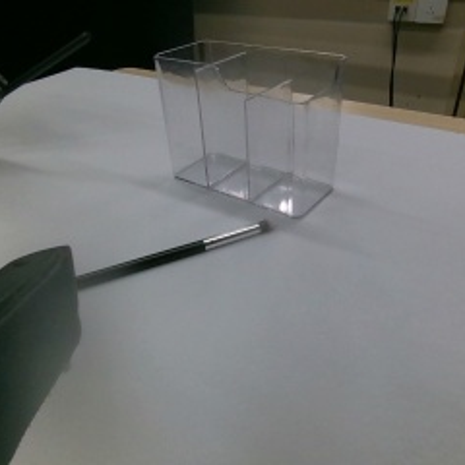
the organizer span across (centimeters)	13.1
